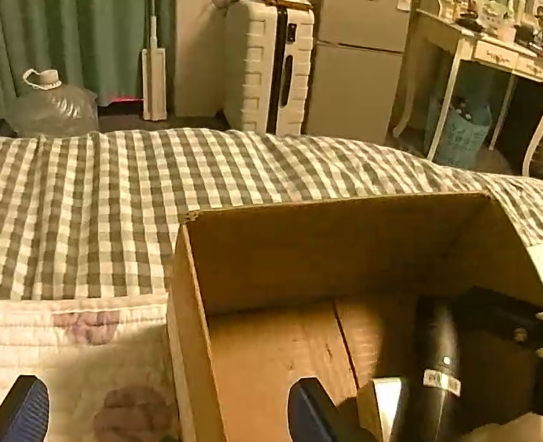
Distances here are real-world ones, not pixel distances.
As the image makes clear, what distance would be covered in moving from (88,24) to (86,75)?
0.267m

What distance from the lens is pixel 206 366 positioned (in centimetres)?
16.5

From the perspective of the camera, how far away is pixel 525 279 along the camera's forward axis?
0.842 feet

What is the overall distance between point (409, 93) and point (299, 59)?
777 millimetres

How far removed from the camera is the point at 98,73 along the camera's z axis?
6.317 feet

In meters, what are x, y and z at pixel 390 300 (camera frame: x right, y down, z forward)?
(0.094, 0.059, 0.334)

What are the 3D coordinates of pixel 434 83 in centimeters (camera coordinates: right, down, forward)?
(82.8, -67.4, 203.4)

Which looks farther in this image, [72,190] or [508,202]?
[508,202]

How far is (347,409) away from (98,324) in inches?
6.89

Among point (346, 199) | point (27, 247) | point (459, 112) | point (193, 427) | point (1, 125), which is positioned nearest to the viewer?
point (193, 427)

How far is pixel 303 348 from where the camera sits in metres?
0.294

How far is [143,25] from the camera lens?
73.79 inches

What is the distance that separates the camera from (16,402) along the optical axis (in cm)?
8.5

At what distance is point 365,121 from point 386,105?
0.128m

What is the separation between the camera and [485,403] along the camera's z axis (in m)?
0.277

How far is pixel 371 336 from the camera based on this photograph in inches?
12.27

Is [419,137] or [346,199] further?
[419,137]

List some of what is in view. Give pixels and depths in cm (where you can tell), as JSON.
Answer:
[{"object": "small fridge", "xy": [357, 64], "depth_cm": 174.9}, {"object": "water jug", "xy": [56, 107]}, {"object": "white suitcase", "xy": [270, 64], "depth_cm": 164.1}, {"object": "dressing table", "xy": [495, 49], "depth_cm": 169.7}]
